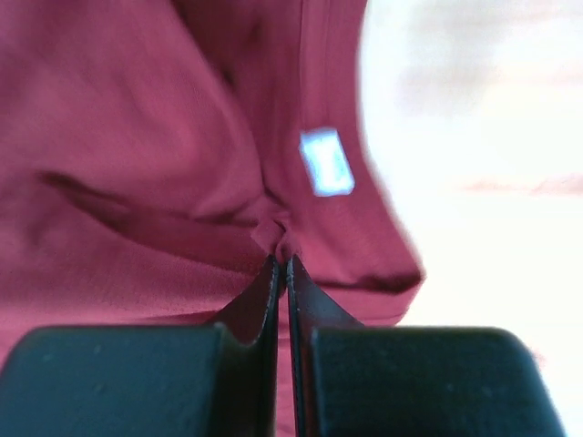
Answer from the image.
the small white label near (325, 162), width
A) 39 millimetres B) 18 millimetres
B
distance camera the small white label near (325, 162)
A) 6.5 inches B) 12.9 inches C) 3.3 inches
A
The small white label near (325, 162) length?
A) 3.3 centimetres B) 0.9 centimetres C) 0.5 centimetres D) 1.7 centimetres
A
